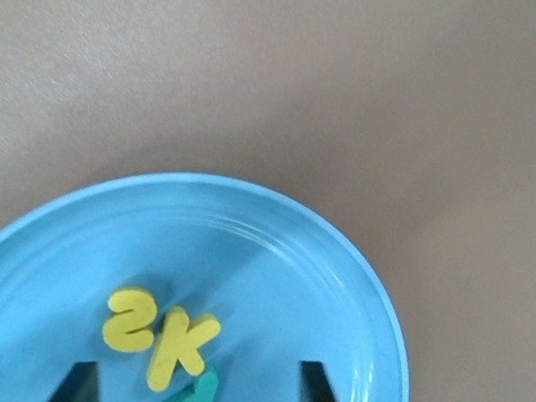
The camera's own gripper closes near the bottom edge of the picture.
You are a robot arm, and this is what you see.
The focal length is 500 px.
Q1. from the fingertips, is the blue plate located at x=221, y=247 under 3.3 in away
(Y/N)
A1. Y

